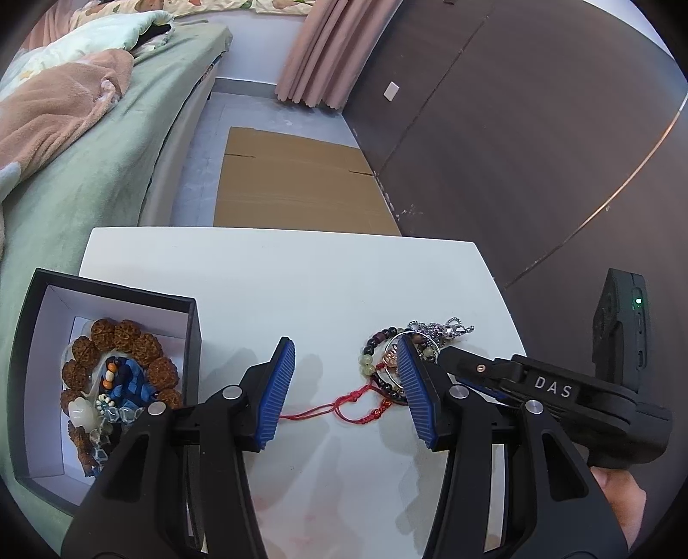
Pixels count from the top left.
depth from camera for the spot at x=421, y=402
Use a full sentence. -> From the viewpoint of this photo, the spot at x=421, y=402 is 0.078 m away.
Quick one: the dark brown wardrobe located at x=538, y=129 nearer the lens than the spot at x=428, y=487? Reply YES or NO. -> NO.
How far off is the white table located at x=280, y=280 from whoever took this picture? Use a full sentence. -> In this image, the depth of the white table located at x=280, y=280 is roughly 0.199 m.
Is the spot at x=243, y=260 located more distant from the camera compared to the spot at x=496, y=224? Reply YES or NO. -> NO.
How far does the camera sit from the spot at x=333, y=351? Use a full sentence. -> The camera's distance to the spot at x=333, y=351 comes out to 0.186 m.
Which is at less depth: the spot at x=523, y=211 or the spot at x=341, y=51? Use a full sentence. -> Comparing the spot at x=523, y=211 with the spot at x=341, y=51, the nearer to the camera is the spot at x=523, y=211.
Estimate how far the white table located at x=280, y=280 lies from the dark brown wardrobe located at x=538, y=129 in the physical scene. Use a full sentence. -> Measured point to point, the dark brown wardrobe located at x=538, y=129 and the white table located at x=280, y=280 are 0.767 m apart.
